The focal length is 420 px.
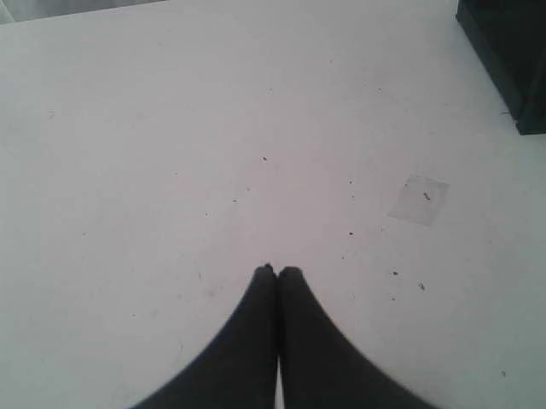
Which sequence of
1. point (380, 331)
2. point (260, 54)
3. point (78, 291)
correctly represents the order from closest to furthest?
point (380, 331)
point (78, 291)
point (260, 54)

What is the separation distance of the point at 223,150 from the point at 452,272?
0.734ft

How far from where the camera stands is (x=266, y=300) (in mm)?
95

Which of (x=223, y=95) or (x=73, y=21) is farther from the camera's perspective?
(x=73, y=21)

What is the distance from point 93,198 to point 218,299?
165mm

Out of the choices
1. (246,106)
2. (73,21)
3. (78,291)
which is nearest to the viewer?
(78,291)

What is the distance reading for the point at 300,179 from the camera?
36.0cm

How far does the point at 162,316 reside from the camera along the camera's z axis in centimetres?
27.5

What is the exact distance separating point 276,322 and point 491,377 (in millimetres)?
199

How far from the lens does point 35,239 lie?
343 mm

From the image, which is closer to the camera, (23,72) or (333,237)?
(333,237)

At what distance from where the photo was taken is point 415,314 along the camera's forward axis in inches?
10.13

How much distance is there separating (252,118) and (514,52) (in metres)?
0.275

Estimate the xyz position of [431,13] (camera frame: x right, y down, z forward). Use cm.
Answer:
(20.5, -22.2, 54.5)

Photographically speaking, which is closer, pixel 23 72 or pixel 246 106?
pixel 246 106

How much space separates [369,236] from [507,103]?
21.3 centimetres

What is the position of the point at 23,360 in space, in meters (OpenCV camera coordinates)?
(-0.156, 0.111, 0.267)

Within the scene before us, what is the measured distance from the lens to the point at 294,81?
18.59 inches

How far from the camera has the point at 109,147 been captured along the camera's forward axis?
16.60 inches

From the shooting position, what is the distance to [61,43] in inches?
23.23

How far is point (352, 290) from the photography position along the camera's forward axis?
275 millimetres

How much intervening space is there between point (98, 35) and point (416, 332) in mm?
565

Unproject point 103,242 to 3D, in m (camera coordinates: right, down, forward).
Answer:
(-0.132, 0.045, 0.332)
